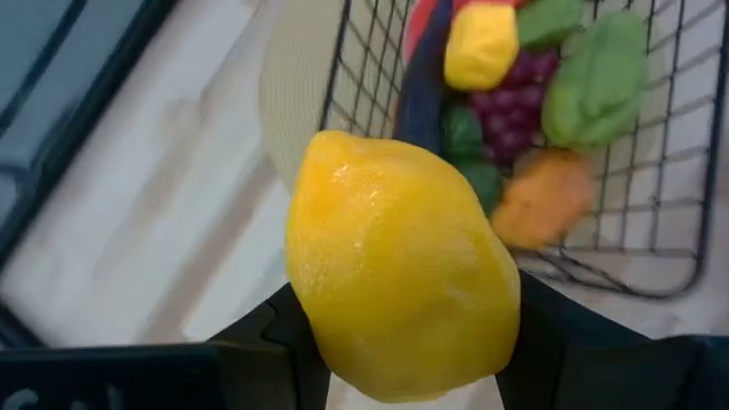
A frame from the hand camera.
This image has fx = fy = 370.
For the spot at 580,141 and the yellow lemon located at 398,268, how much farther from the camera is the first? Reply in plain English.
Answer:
The difference in camera distance, the spot at 580,141 minus the yellow lemon located at 398,268, is 16.9 centimeters.
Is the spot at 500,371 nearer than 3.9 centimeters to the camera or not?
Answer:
Nope.
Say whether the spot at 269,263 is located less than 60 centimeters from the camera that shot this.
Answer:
Yep.
